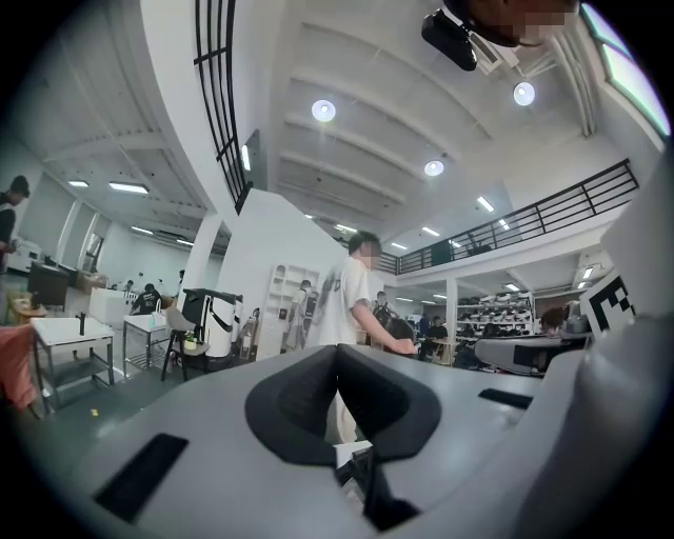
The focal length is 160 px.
What's the distance from my viewpoint to the point at x=299, y=193 (meters)? Digits only.
6.92

Camera-wise, the point at x=319, y=215 or the point at x=199, y=206, which is closer?
point at x=199, y=206

Estimate how far from the lens the point at x=202, y=237 is. (in meters) Digits only.
2.24

The point at x=452, y=144 closer than 2 m to the lens?
no

What margin of depth does the point at x=344, y=131 have over the point at x=239, y=231 (meters)? Digits only.
0.82

Work out how far the point at x=199, y=206 is from the point at x=239, y=231. (in meters) Digits only.
1.04

